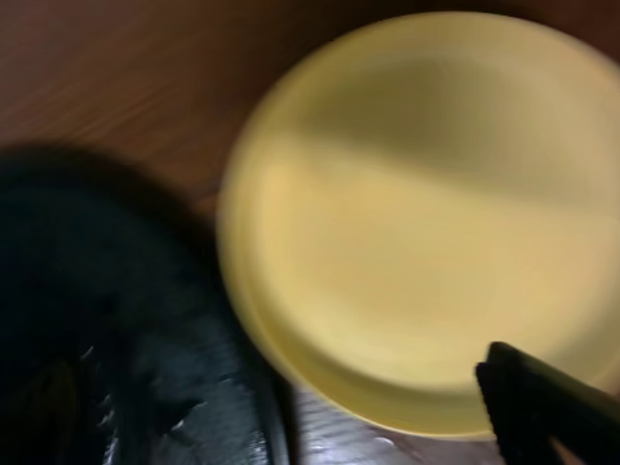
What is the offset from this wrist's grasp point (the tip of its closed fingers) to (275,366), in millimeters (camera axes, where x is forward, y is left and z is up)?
(134, 9, -39)

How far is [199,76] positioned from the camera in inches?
9.38

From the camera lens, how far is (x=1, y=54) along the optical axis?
26.2cm

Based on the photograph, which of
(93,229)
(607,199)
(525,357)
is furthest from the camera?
(93,229)

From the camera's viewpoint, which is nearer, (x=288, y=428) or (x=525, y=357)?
(x=525, y=357)

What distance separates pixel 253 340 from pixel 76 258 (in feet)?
0.407

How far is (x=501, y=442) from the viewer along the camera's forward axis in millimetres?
93

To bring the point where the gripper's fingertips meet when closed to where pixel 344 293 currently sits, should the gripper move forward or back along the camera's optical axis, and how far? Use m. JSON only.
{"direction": "forward", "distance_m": 0.125}

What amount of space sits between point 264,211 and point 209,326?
0.241 ft

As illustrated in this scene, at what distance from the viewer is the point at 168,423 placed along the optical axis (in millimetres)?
238

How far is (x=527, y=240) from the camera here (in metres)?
0.208

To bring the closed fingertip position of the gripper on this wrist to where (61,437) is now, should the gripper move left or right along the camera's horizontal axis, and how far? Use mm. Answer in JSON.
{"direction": "left", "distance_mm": 43}

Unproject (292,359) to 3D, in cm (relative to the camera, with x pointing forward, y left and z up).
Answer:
(21.0, 0.9, -6.4)

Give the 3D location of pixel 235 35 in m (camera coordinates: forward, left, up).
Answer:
(0.235, 0.043, 0.112)

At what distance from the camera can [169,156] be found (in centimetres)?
24.1

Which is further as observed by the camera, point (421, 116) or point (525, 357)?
point (421, 116)

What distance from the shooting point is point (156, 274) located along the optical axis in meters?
0.237

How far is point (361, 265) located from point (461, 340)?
0.060m

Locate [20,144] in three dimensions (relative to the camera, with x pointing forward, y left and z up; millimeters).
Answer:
(259, 194, 59)

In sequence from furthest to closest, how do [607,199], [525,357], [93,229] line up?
[93,229] > [607,199] > [525,357]

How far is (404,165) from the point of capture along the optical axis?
218mm

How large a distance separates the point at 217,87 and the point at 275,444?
20.2 cm

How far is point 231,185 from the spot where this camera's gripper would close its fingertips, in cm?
13.6

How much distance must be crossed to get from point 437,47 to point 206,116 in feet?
0.416

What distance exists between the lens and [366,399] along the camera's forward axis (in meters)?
0.208

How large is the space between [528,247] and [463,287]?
35 mm
